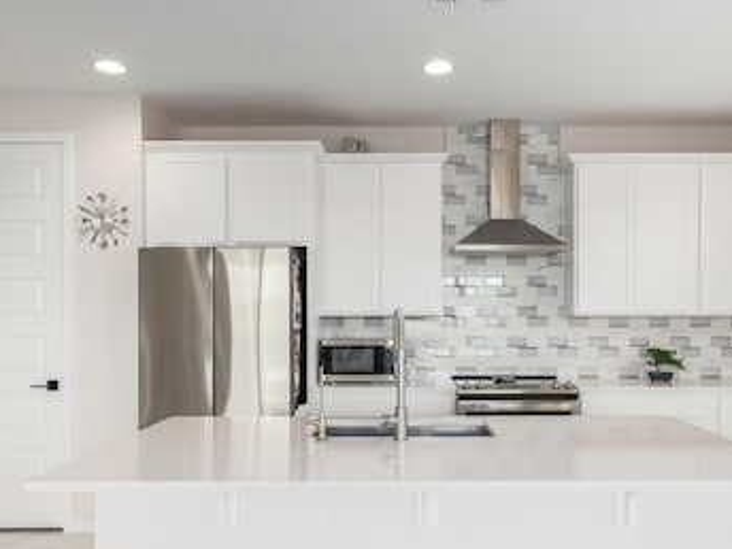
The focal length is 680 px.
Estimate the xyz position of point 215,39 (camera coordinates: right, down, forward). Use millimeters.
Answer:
(-716, -1128, 3393)

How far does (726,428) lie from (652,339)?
837mm

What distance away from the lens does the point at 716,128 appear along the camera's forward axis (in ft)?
15.6

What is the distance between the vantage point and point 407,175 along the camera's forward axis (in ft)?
14.9

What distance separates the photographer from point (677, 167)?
445 centimetres

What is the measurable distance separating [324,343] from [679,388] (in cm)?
225

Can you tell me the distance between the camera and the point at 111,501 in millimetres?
2217

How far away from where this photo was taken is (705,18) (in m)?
3.00

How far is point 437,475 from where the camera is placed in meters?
1.83

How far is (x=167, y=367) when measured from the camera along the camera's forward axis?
3.99 m

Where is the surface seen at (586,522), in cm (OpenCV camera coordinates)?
(71, 80, 209)

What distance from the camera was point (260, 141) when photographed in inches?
178

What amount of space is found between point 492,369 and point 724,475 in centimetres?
299

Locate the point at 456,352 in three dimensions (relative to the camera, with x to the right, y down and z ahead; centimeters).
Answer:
(65, 56, 476)

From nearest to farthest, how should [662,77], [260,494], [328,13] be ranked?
[260,494] → [328,13] → [662,77]

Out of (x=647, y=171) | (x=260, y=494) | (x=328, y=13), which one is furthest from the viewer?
(x=647, y=171)

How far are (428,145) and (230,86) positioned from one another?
4.83 ft

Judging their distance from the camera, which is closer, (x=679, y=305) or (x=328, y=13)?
(x=328, y=13)

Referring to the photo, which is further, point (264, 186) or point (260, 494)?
point (264, 186)

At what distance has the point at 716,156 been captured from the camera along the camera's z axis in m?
4.41

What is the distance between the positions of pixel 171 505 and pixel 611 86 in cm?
329

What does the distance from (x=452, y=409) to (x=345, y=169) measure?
5.68 ft

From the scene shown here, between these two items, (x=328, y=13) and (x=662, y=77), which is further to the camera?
(x=662, y=77)
